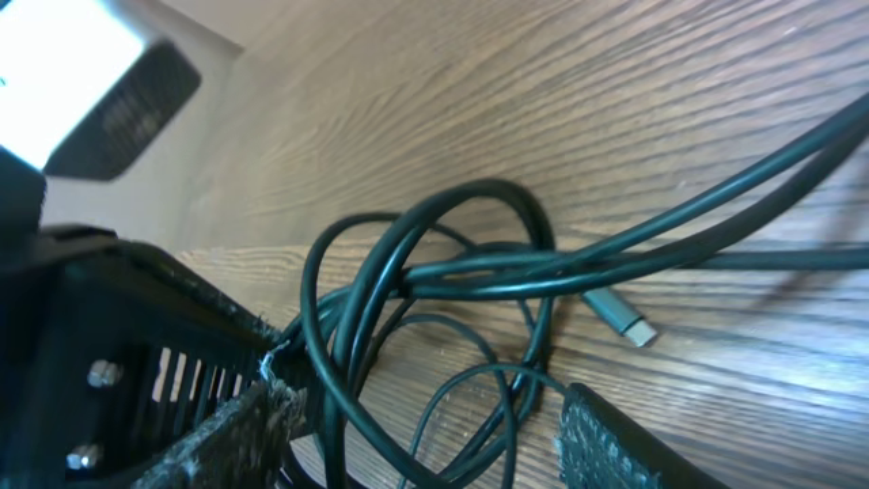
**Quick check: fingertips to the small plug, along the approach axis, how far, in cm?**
Something like 6.5 cm.

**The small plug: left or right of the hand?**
Right, I think.

